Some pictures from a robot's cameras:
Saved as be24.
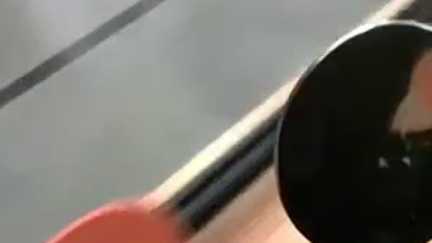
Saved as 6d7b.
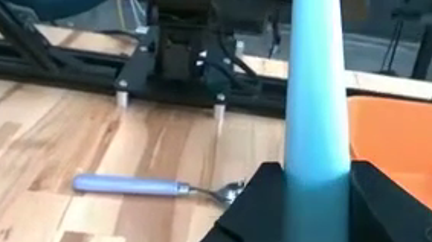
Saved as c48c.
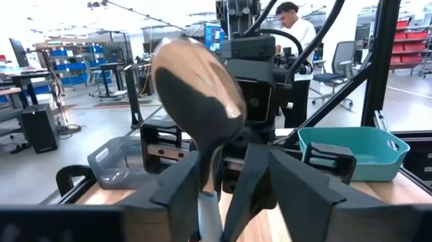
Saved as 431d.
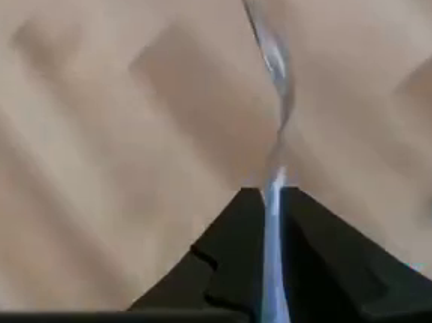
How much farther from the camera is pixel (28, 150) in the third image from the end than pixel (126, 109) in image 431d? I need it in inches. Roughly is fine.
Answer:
7in
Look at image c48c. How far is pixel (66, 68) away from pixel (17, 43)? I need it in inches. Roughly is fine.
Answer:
Roughly 62in
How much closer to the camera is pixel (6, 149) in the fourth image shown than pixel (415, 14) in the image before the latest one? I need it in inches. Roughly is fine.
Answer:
167in
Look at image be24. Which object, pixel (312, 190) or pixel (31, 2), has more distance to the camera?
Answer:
Pixel (31, 2)
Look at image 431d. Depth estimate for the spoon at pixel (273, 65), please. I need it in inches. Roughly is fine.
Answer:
Roughly 10in
